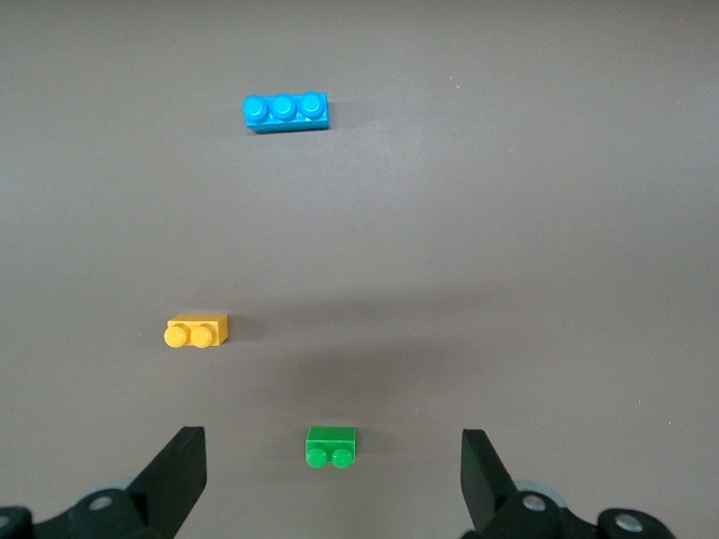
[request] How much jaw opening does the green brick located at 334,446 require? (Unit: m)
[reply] 0.064 m
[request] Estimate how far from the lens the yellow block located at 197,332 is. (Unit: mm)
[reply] 520 mm
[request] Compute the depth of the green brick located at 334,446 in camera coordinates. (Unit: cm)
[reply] 55.1 cm
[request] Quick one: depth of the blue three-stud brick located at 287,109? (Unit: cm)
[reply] 48.6 cm
